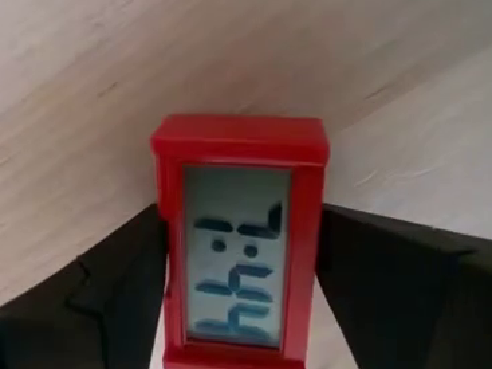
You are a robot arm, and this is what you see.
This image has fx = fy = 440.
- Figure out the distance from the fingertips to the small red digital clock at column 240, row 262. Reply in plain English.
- From the end effector fingertips to the small red digital clock at column 240, row 262 it is 1.5 cm.
